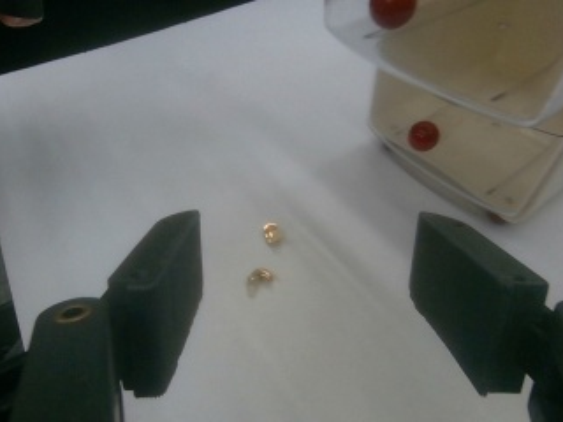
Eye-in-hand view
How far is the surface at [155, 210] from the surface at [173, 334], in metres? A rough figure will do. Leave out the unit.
0.20
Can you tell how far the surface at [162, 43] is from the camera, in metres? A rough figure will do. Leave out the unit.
0.43
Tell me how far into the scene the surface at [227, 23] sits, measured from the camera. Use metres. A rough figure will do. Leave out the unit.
0.46
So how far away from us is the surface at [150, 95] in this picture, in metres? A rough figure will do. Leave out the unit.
0.36
